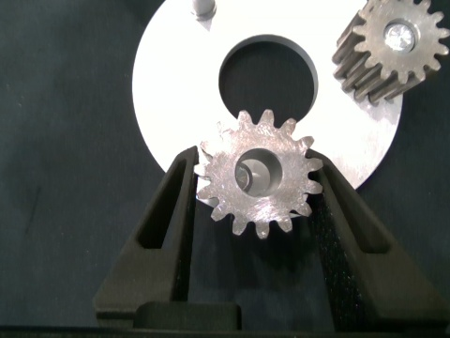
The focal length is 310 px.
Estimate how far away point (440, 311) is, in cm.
6.4
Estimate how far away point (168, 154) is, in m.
0.150
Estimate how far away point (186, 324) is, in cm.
5.9
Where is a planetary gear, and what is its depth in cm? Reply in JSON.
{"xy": [233, 202], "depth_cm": 9.7}
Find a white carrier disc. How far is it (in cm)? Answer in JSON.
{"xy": [169, 84], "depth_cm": 15.3}
